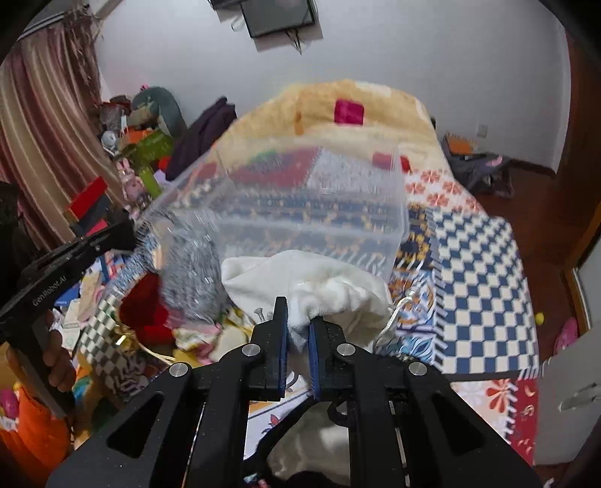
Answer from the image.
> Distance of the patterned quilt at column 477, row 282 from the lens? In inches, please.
7.0 inches
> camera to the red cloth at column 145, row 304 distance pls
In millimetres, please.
182 millimetres
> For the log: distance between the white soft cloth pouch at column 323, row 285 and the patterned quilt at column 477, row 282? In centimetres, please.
17.8 centimetres
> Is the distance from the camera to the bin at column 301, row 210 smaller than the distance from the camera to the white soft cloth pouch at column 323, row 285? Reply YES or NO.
NO
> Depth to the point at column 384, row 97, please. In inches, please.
21.7 inches
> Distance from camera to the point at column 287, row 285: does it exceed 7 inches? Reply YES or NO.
NO
